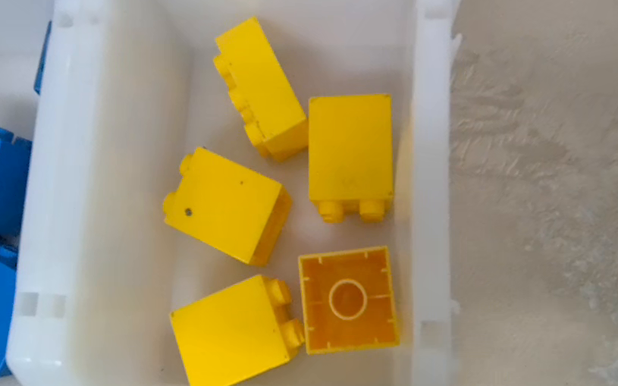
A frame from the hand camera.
Check whether the distance from the camera to the surface at x=429, y=202 is below 0.11 m. True or false?
false

Check whether the distance from the camera to the surface at x=105, y=57 is below 0.2 m. True or false?
true

Check whether the distance from the camera to the yellow-filled container at x=428, y=147 is below 0.067 m. True or false?
false

